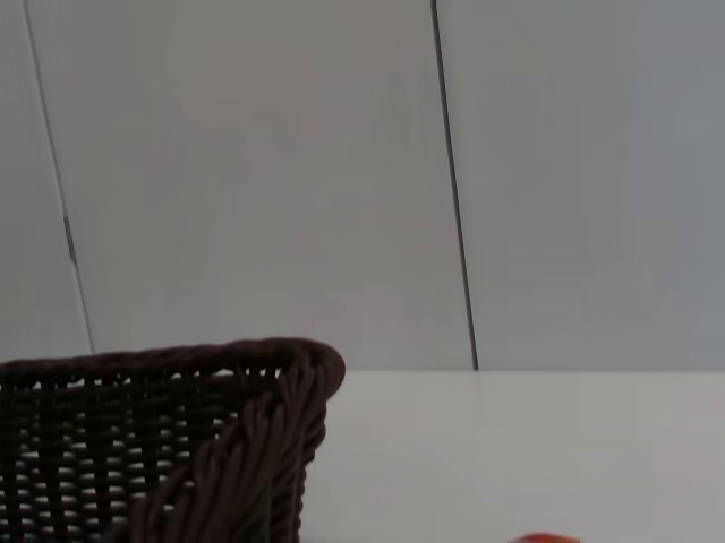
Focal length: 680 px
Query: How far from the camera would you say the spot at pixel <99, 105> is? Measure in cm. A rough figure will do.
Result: 68 centimeters
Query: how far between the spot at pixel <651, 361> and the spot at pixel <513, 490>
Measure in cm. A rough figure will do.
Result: 20 centimeters
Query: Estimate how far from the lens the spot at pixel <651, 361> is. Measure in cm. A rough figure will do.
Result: 59 centimeters
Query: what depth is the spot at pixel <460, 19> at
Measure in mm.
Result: 557 millimeters
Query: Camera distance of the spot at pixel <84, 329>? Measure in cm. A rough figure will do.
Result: 75 centimeters
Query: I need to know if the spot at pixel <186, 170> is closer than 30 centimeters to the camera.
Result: Nope
